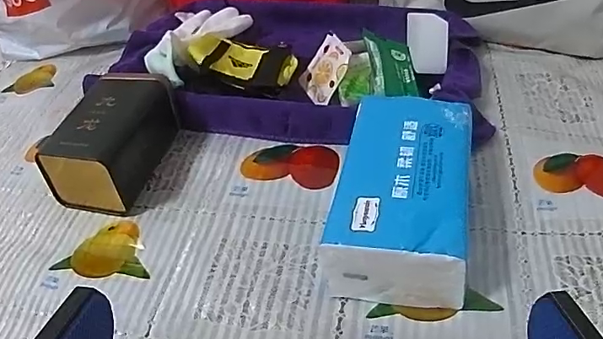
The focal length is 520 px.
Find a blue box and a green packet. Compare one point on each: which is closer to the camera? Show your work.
Blue box: pixel (396, 230), depth ≈ 30.3 cm
Green packet: pixel (392, 71), depth ≈ 48.4 cm
Compare the depths: 30.3 < 48.4
Closer to the camera: blue box
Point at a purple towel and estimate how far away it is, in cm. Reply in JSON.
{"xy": [298, 24], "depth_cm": 62.0}
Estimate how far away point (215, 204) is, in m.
0.415
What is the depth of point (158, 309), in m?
0.334
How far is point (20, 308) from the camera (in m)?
0.337
